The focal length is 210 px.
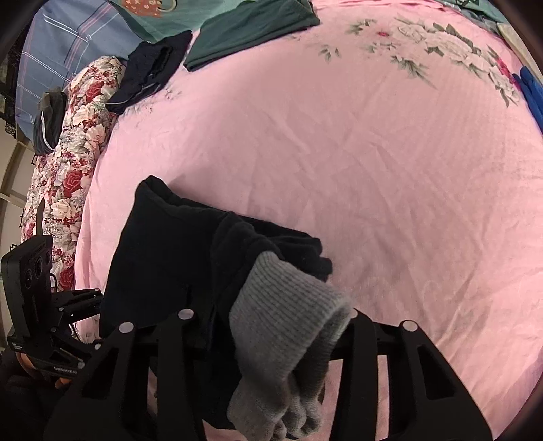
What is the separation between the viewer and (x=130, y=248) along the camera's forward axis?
0.17 metres

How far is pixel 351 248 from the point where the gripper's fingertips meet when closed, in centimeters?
6.1

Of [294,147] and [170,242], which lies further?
[294,147]

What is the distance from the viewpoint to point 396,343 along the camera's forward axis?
6.1 centimetres

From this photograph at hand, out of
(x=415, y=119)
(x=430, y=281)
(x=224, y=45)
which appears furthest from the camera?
(x=224, y=45)

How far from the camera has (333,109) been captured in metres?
0.17

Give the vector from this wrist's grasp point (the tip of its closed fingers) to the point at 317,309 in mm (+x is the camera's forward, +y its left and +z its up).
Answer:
(-68, -14, 9)

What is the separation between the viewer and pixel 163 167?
0.25 m

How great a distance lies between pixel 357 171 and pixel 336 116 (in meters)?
0.06

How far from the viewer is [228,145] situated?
213 mm

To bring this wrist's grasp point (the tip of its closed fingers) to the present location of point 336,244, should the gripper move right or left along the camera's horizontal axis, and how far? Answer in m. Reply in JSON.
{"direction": "right", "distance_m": 0.047}

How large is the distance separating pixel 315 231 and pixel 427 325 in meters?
0.11

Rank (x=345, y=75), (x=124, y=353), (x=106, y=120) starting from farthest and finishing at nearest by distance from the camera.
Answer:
(x=106, y=120), (x=345, y=75), (x=124, y=353)

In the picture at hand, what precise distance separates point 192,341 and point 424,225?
0.516ft

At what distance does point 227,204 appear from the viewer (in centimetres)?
19.1

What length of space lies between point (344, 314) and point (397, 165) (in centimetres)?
13.3

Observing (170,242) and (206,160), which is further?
(206,160)

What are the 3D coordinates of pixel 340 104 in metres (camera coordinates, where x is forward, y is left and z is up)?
(0.173, -0.070, 0.114)

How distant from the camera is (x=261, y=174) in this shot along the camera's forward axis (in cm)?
18.6

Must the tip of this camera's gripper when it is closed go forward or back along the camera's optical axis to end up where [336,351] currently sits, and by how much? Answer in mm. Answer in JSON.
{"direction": "back", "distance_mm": 65}

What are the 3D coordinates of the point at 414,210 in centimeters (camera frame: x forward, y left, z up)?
(12.6, -10.7, 0.8)

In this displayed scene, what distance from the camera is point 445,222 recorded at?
4.46 inches

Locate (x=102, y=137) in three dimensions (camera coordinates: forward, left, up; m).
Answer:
(0.412, 0.469, 0.238)

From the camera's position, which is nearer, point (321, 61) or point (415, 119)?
point (415, 119)

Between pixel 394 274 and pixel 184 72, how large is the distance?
46.9 centimetres

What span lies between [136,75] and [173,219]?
1.604 feet

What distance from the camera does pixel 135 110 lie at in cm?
36.4
